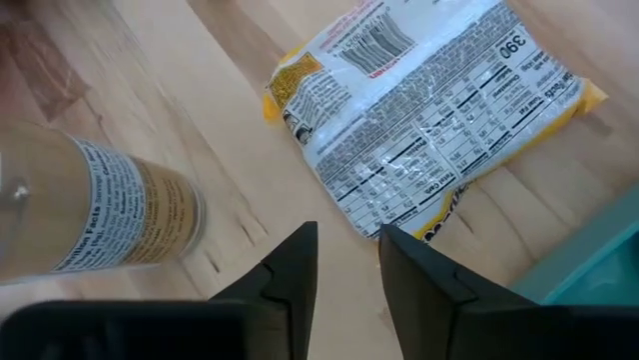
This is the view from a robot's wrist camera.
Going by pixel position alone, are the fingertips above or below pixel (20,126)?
Below.
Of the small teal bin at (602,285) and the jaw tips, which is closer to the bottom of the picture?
The small teal bin at (602,285).
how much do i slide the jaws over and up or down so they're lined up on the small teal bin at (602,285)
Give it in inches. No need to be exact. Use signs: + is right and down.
[5, 2]
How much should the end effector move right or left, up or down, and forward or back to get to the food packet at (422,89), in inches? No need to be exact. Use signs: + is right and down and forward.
[1, -2, 2]
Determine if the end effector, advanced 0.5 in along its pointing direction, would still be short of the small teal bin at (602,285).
Yes.
